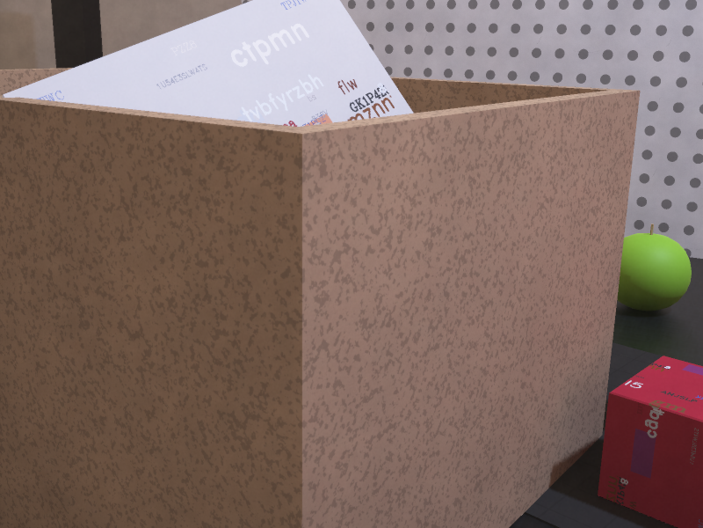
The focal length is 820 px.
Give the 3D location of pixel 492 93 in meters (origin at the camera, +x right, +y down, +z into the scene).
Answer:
(0.089, -0.107, 0.516)

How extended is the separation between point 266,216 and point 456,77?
33.85 inches

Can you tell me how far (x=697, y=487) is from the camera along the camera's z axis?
42.0 centimetres

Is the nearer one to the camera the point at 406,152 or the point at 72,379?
the point at 406,152

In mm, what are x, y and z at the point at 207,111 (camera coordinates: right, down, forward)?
(-71, -75, 403)

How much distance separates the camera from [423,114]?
30.6cm

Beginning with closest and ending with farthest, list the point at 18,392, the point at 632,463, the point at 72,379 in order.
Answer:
the point at 72,379 → the point at 18,392 → the point at 632,463

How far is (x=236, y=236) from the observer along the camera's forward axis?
10.58 inches

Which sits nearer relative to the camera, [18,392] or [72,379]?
[72,379]

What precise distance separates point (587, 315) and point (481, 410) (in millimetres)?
125

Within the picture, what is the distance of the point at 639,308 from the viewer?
768mm

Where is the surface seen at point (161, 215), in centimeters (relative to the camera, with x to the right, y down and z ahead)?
(-6.7, -1.7, 29.0)

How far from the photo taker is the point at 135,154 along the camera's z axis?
0.957 feet

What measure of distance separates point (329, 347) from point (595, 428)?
0.304m

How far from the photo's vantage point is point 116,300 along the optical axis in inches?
12.48

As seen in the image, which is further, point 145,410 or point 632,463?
point 632,463

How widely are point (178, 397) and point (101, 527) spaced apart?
9.6cm

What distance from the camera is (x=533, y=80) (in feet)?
3.367

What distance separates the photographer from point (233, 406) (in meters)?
0.287

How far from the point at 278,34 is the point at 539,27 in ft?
2.126

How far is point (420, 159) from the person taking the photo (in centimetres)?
29.7

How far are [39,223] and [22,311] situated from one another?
48mm

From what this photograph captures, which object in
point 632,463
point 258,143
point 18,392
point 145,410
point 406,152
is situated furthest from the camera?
point 632,463
